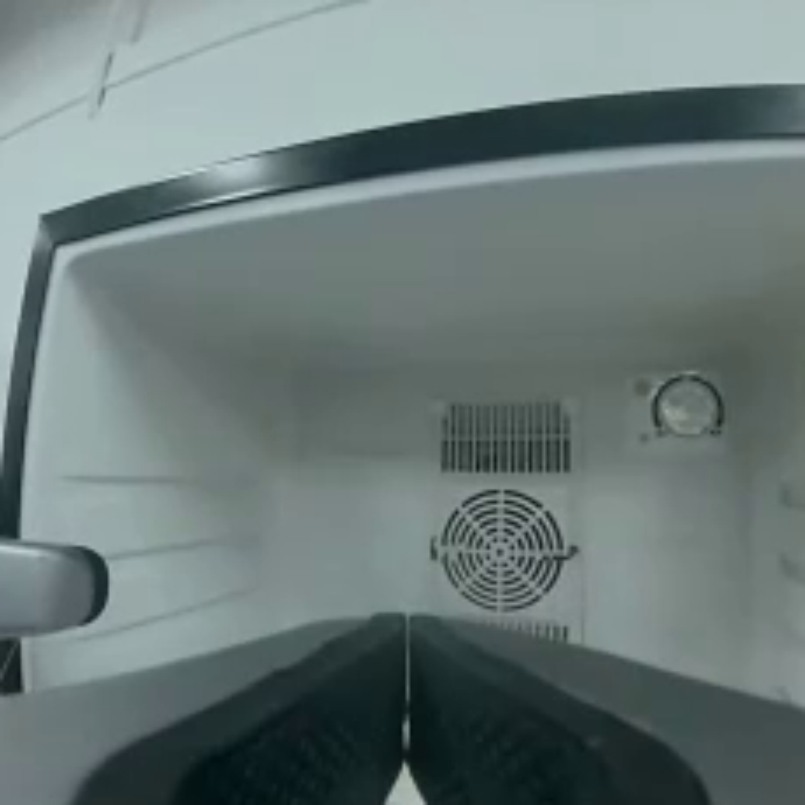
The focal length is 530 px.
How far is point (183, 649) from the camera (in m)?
0.284
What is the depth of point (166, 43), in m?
1.273
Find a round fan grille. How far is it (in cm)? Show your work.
Location: (502, 547)
Edge pixels: (459, 506), (545, 593)
Size in pixels = √((545 - 459)² + (593 - 506)²) = 122 px
Physical size ≈ 8.0 cm
Distance from the camera = focal length × physical size / size in pixels = 530 × 8.0 / 122 = 34.8 cm
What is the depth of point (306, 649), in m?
0.095
